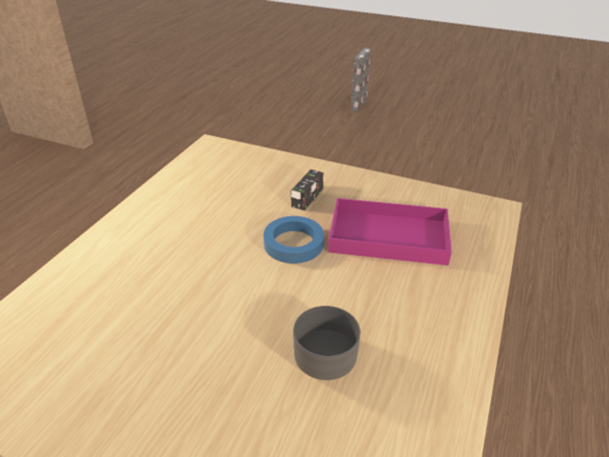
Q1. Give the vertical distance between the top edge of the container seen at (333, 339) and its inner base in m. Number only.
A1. 0.049

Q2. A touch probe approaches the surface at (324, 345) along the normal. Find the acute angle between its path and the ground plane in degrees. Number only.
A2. 90

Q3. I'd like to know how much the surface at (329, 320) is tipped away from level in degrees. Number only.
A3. 89

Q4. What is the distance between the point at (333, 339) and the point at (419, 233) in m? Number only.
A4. 0.313

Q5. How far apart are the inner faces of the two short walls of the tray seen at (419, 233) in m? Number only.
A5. 0.209

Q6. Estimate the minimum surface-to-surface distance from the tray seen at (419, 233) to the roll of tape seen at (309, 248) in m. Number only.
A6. 0.010

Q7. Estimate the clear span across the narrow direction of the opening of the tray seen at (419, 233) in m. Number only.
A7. 0.125

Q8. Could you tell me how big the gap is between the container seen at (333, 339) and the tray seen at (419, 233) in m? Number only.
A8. 0.183

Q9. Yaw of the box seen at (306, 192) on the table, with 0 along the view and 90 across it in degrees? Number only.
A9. 26

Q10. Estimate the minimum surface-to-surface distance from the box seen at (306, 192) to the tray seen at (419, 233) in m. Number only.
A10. 0.056

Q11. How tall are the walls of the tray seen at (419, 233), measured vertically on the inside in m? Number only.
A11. 0.028

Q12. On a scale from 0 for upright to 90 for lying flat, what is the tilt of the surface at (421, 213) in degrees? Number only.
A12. 1

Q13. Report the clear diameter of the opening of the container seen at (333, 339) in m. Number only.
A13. 0.092

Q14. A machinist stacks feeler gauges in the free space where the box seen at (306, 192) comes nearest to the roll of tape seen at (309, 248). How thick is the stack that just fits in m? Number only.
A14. 0.050

